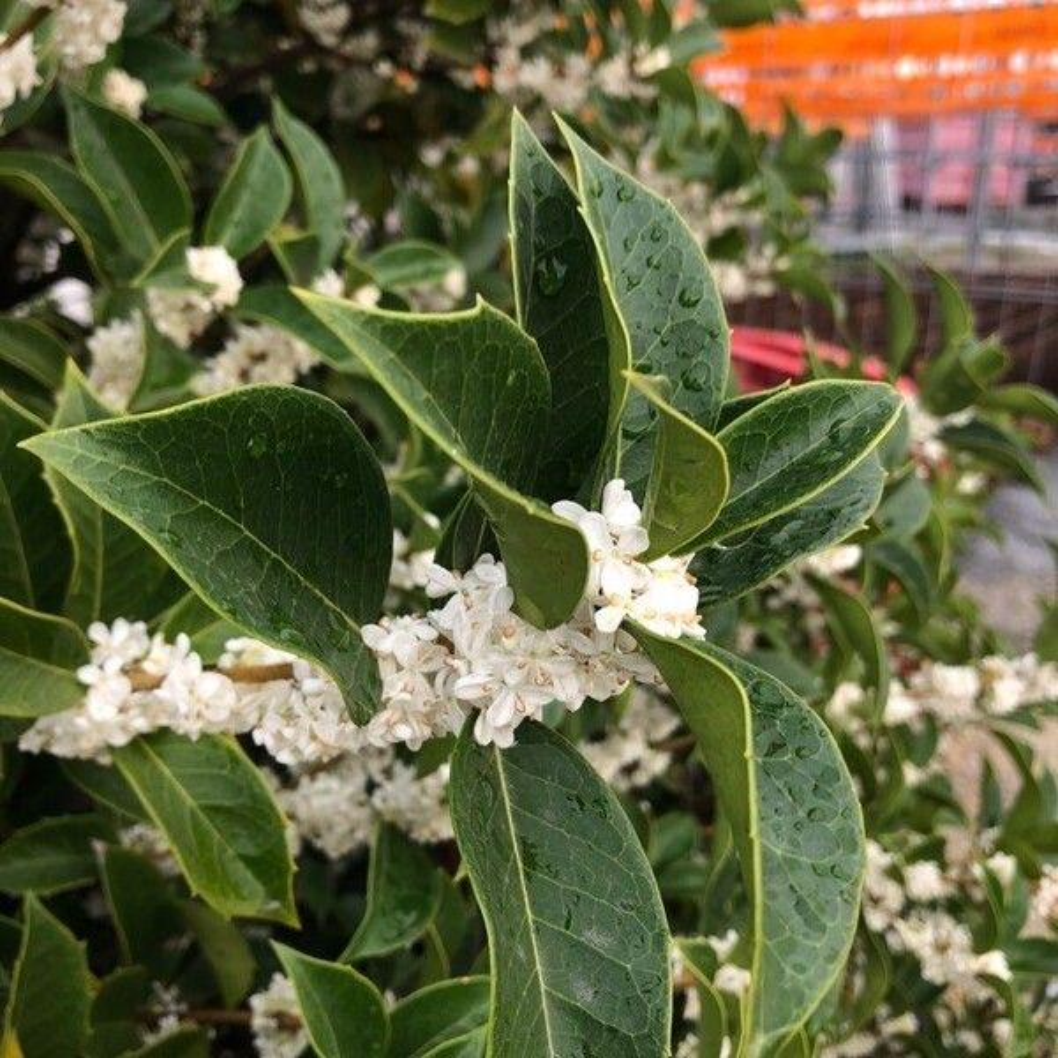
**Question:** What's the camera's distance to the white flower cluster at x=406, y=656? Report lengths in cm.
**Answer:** 29.1 centimetres

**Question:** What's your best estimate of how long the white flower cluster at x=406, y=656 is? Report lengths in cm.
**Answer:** 10.9 centimetres

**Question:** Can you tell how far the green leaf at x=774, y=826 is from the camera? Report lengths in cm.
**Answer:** 26.3 centimetres

